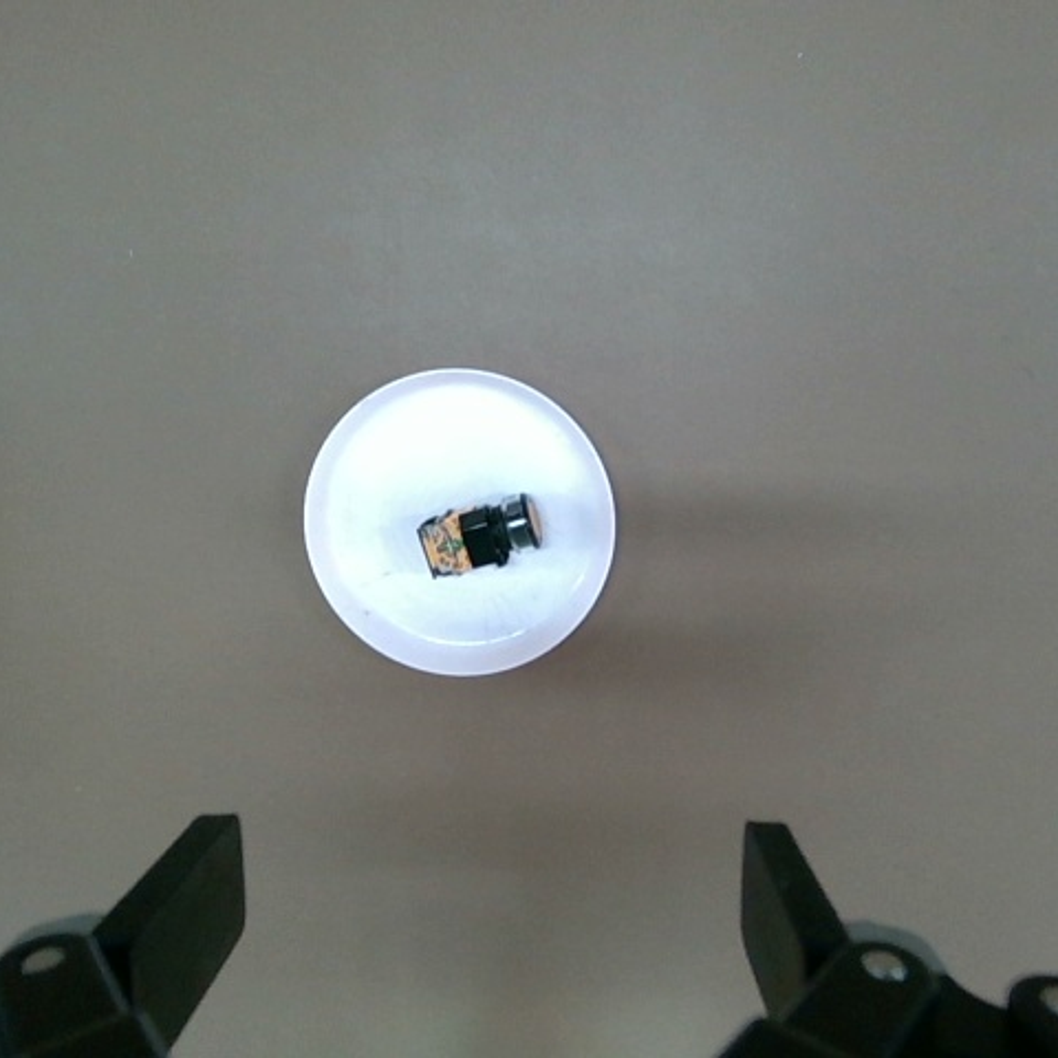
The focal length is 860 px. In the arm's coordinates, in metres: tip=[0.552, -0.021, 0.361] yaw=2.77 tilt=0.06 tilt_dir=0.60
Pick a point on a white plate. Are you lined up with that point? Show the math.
White plate: pixel (435, 441)
Going straight down, the gripper lands at: (554, 532)
Gap right in the image ≈ -0.070 m
Gap up in the image ≈ 0.054 m
Image right, in the arm's axes = (cos(yaw), sin(yaw)) = (cos(2.77), sin(2.77)) = (-0.932, 0.363)
Image up, in the arm's axes = (-sin(yaw), cos(yaw)) = (-0.363, -0.932)
Move = gap right × image right + gap up × image up = -0.070 × (-0.932, 0.363) + 0.054 × (-0.363, -0.932) = (0.046, -0.076) m
Goal = tip + move = (0.552, -0.021) + (0.046, -0.076) = (0.598, -0.097) m
Length of the move = √(0.046² + (-0.076)²) = 0.089 m
Lined up (within 0.02 m)? 0.089 ≥ 0.02, so no
